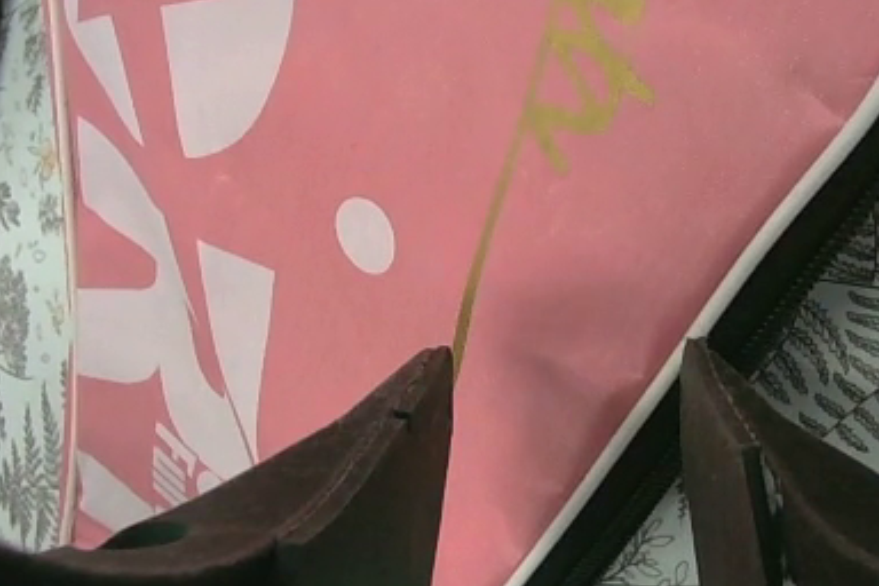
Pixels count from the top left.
In the camera view, which horizontal direction from the bag @ <484, 21> is the gripper in? right
If the camera-carrying gripper advances 2 centimetres, do the fingertips travel past the point even with the bag @ <484, 21>? Yes or no? no
